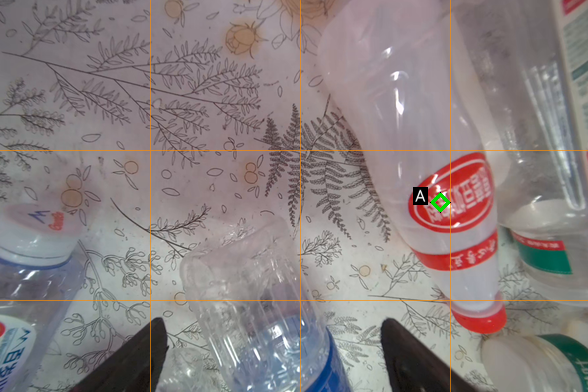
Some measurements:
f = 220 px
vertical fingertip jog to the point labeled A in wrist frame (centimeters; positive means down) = -3.9
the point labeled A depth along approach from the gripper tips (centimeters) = 3.7
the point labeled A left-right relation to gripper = right
